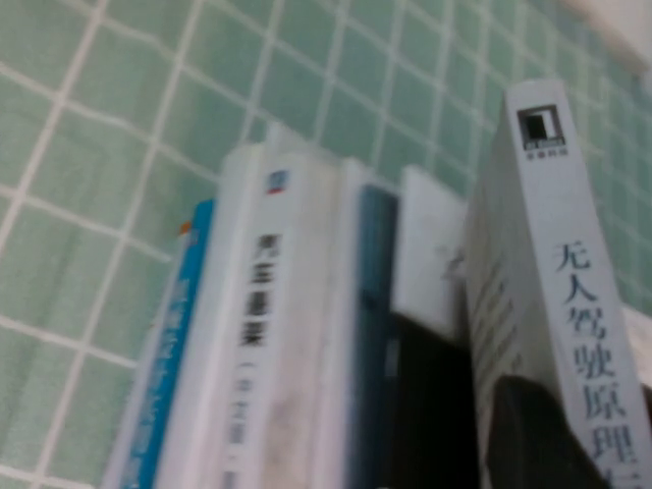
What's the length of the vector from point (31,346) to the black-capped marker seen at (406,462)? This photo doesn't show any black-capped marker.
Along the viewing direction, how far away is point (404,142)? 41.5 cm
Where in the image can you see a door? I can't tell, because I don't see any door.
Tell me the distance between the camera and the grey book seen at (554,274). 11.9 cm
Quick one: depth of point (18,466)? 24.2 cm
